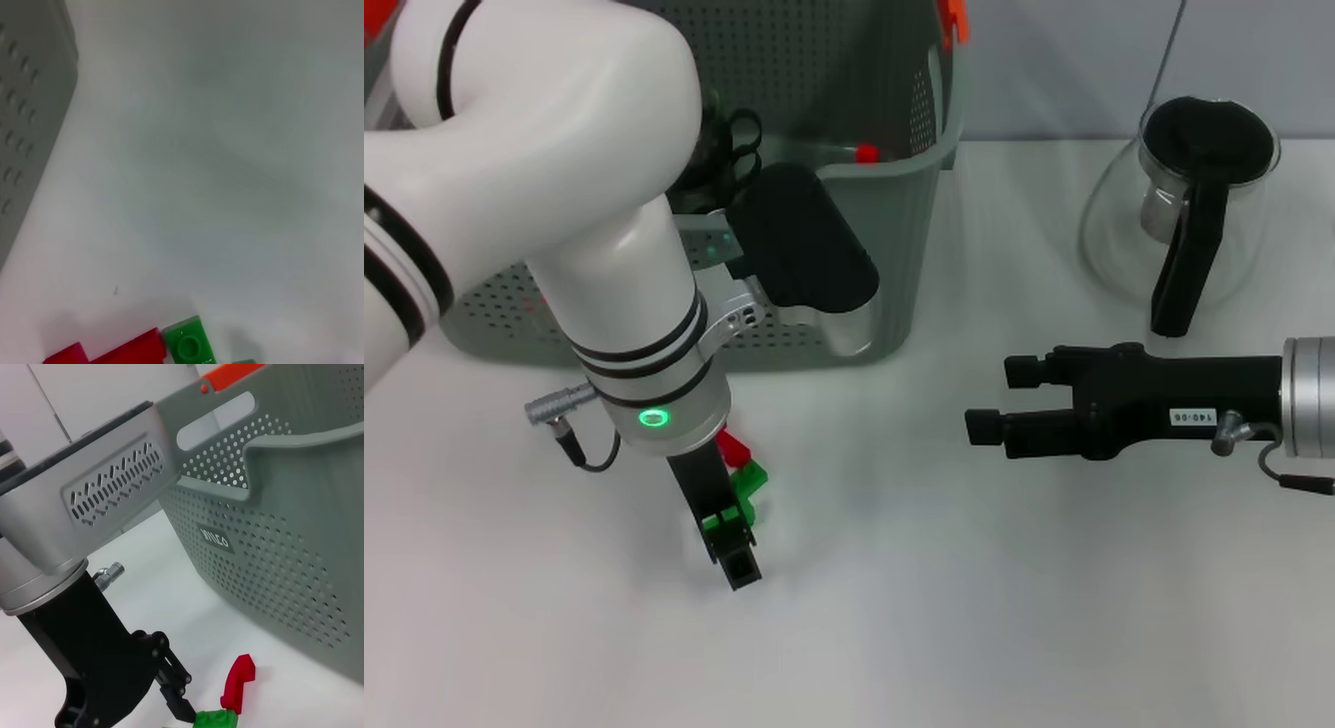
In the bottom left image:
<question>Give me the range from the camera to the spot at pixel <79, 435>. In millimeters, please.</question>
<answer>791 mm.</answer>
<question>Tell me the distance between the camera and the block located at <238, 686>. In millimeters, please.</question>
<answer>364 mm.</answer>
<question>The block located at <238, 686> and the storage bin located at <322, 515>: distance, in millimeters?</question>
<answer>184 mm.</answer>
<question>How far does the camera sit from the storage bin located at <322, 515>, in millimeters?</question>
<answer>236 mm.</answer>
<question>Please tell me the depth of the spot at pixel <191, 702> as seen from the camera. In millimeters, please.</question>
<answer>385 mm.</answer>
